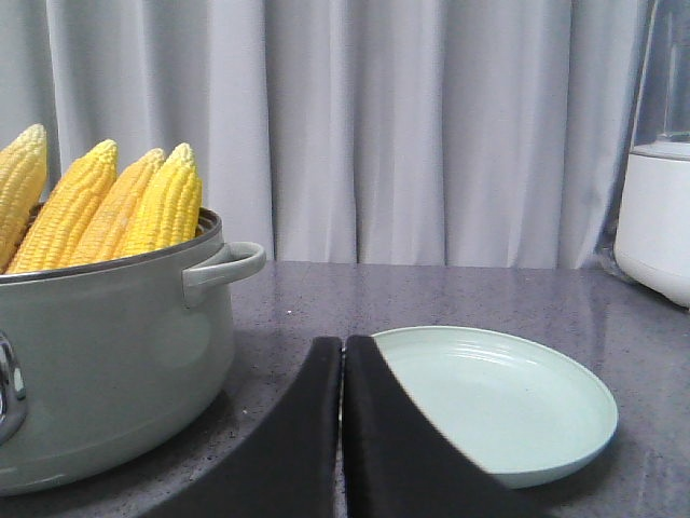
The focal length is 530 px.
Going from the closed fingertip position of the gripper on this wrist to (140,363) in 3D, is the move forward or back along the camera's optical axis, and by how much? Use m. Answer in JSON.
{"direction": "forward", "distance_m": 0.178}

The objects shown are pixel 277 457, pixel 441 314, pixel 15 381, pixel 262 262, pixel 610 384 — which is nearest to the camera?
pixel 277 457

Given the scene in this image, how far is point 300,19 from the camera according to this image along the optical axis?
72.5cm

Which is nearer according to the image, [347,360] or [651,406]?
[347,360]

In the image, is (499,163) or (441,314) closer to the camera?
(441,314)

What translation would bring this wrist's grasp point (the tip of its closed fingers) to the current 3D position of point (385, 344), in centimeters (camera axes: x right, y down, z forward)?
(2.9, 5.7, 33.0)

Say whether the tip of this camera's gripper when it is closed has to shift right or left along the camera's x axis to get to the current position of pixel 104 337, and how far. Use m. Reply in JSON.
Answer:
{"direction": "left", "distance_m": 0.130}

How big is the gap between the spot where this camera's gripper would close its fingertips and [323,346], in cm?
1.4

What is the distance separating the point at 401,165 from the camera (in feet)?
2.45

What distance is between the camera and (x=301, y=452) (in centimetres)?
7.3

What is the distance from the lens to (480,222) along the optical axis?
760 mm

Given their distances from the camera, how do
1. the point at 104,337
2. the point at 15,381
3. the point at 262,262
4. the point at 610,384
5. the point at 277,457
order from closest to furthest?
the point at 277,457 < the point at 15,381 < the point at 104,337 < the point at 262,262 < the point at 610,384

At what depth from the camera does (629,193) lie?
0.65 m

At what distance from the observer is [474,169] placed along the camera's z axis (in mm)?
748

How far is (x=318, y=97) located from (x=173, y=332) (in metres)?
0.50

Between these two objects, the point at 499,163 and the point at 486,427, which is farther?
the point at 499,163

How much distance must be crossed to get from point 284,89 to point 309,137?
7.4cm

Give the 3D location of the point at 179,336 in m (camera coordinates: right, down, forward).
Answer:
(-0.102, 0.057, 0.319)

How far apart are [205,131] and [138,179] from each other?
0.35 m

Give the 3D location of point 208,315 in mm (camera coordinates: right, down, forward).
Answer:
(-90, 48, 342)

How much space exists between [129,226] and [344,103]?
15.68 inches

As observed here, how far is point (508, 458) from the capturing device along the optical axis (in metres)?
0.32

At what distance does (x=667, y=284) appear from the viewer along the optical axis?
1.921 ft

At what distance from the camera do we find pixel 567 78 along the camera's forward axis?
0.70m

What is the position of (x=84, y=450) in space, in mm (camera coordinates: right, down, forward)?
(-140, 110, 283)

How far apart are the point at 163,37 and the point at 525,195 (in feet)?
1.75

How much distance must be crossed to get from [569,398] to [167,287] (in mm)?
276
